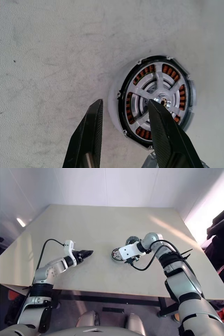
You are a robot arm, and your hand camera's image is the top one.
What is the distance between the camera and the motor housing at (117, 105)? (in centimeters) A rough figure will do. Roughly 14 centimeters.
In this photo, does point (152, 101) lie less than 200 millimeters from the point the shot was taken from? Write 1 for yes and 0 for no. 1
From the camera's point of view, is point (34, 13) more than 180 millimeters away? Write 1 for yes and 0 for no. 0
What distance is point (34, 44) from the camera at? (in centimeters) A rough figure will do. Roughly 13 centimeters.
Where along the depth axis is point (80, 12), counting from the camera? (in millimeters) Roughly 143 millimeters.
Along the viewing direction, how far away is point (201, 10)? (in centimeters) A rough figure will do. Roughly 20 centimeters.
